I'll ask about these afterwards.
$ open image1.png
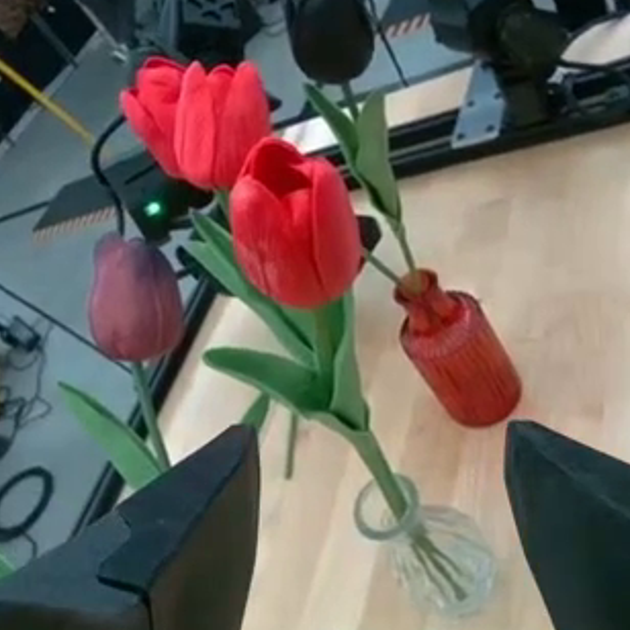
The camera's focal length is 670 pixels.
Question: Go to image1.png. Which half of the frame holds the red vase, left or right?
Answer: Right

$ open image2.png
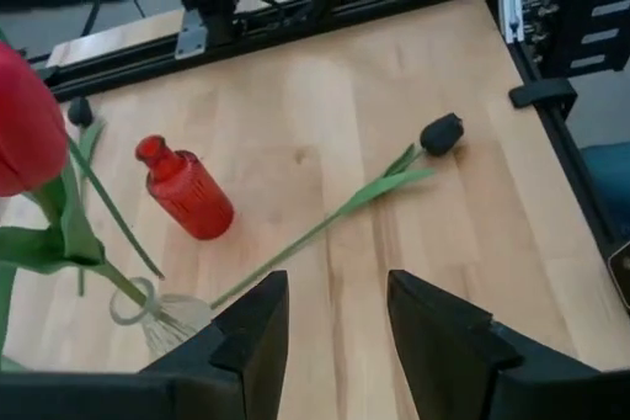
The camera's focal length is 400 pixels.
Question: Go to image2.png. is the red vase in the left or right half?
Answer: Left

